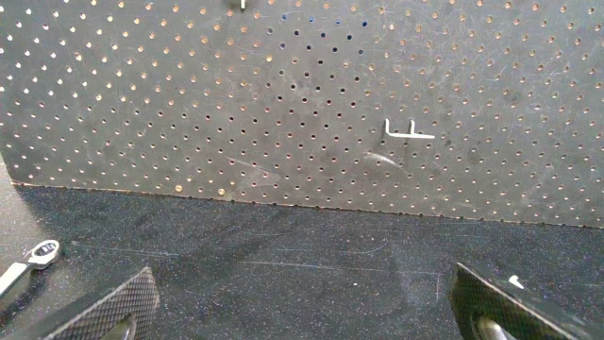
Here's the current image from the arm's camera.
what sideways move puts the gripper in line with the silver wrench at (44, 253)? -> left: 249mm
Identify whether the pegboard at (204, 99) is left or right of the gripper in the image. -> left
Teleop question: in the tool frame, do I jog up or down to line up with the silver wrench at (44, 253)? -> down
